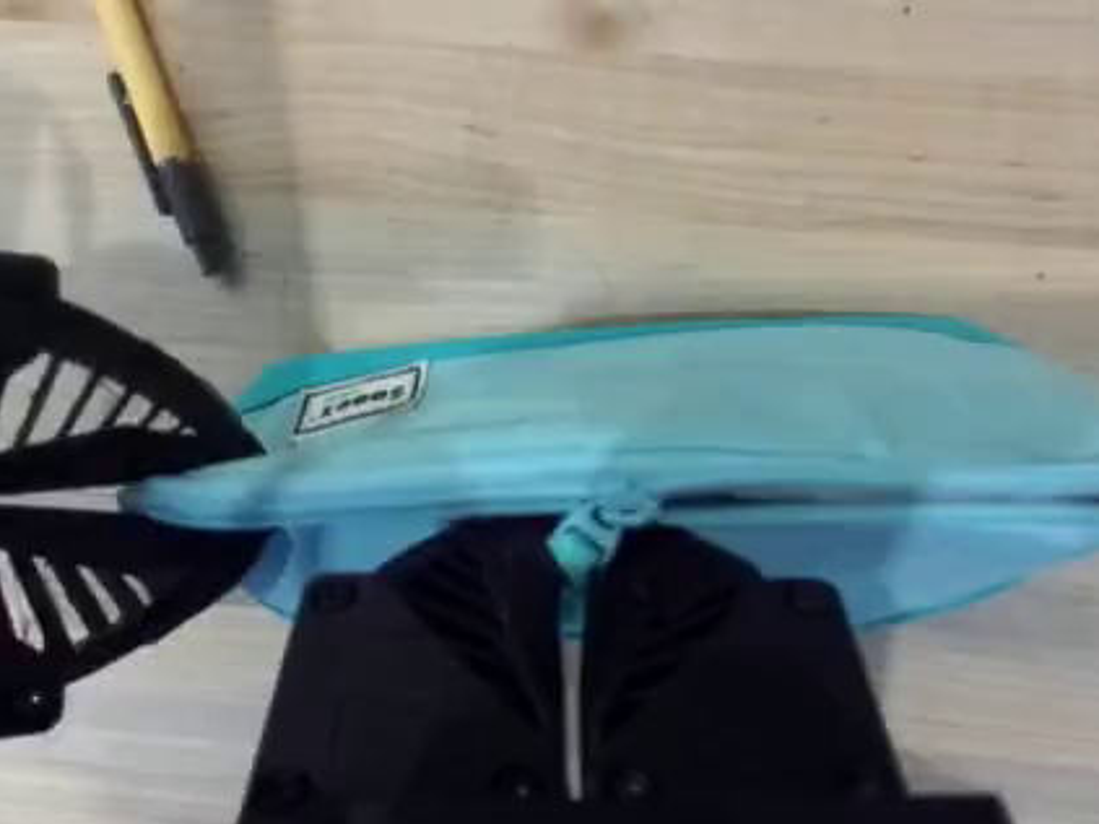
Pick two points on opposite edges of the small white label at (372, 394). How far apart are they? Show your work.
True span ≈ 3.3 cm
Edge pixels: (296, 416), (424, 380)
Span in pixels = √((424 − 296)² + (416 − 380)²) = 133 px
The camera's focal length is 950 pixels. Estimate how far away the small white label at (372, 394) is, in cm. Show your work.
Distance from the camera = focal length × true span / span in pixels = 950 × 3.3 / 133 = 23.6 cm
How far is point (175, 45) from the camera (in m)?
0.277
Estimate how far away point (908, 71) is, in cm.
26.0
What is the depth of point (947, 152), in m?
0.261
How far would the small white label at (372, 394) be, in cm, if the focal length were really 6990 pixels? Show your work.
Distance from the camera = focal length × true span / span in pixels = 6990 × 3.3 / 133 = 173.4 cm
